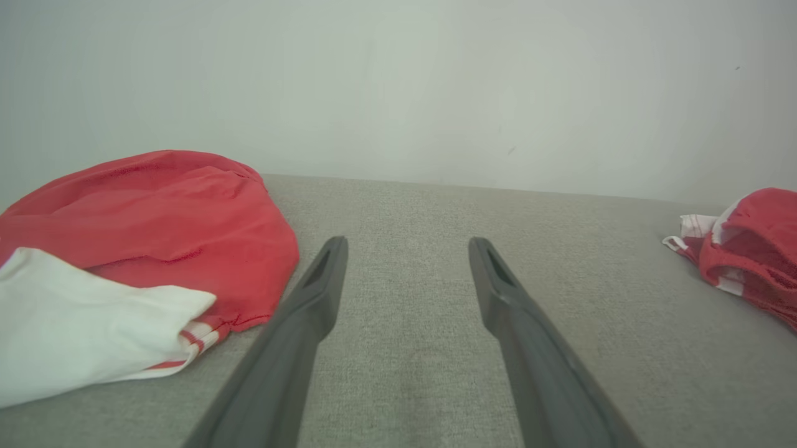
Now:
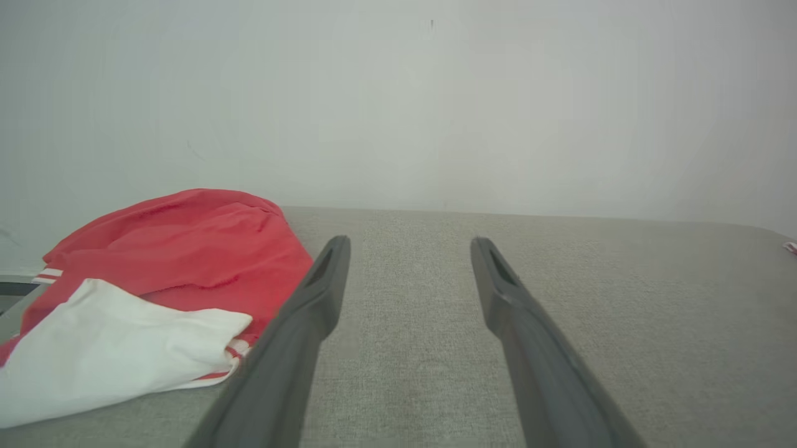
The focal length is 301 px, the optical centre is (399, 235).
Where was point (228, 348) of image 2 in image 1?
[183, 333]
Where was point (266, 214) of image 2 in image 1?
[242, 179]
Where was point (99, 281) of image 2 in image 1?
[36, 251]
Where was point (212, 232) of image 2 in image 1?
[176, 197]
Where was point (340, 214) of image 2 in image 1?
[328, 184]
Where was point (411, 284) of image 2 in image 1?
[406, 261]
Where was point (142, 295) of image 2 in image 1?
[89, 268]
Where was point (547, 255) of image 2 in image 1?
[555, 233]
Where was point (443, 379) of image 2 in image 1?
[440, 371]
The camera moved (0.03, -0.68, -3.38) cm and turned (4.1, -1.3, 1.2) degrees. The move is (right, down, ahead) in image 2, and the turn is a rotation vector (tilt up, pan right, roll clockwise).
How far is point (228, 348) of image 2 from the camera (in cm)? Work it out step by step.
Same point in image 1: (183, 333)
Lens distortion: small
With the camera's turn undone = (183, 333) rotated by (-4.1, 1.3, -1.2) degrees = (190, 360)
Shift in x = 190 - 228 = -38 px
Pixels from centre = 190 - 399 = -209 px
Depth = (focal length * move right - pixels from centre * move ahead) / shift = (301 * 0.03 - (-209) * (-3.38)) / (-38) = (9.03 - 706.42) / (-38) = -697.39 / (-38) = 18.4 cm
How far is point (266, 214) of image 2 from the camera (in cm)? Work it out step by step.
Same point in image 1: (242, 179)
Lens distortion: small
With the camera's turn undone = (242, 179) rotated by (-4.1, 1.3, -1.2) degrees = (251, 205)
Shift in x = 251 - 266 = -15 px
Pixels from centre = 251 - 399 = -148 px
Depth = (focal length * move right - pixels from centre * move ahead) / shift = (301 * 0.03 - (-148) * (-3.38)) / (-15) = (9.03 - 500.24) / (-15) = -491.21 / (-15) = 32.7 cm
